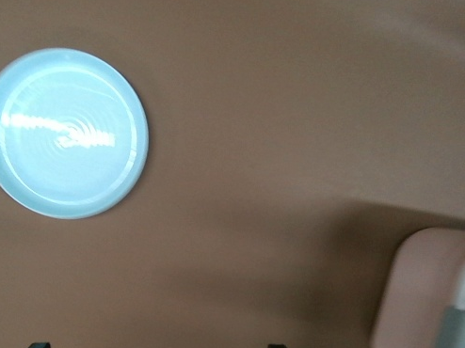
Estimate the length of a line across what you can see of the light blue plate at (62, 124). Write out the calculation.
True span: about 18.6 cm
Edges: (63, 49), (63, 217)
Span in the image = 217 - 49 = 168 px
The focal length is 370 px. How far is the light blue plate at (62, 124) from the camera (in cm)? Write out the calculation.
Distance = focal length * true span / span in the image = 370 * 18.6 / 168 = 41.0 cm
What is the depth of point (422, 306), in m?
0.383
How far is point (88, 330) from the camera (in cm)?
46.3
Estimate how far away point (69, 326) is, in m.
0.461
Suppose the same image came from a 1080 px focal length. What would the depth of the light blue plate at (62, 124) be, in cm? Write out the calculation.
Distance = focal length * true span / span in the image = 1080 * 18.6 / 168 = 119.6 cm
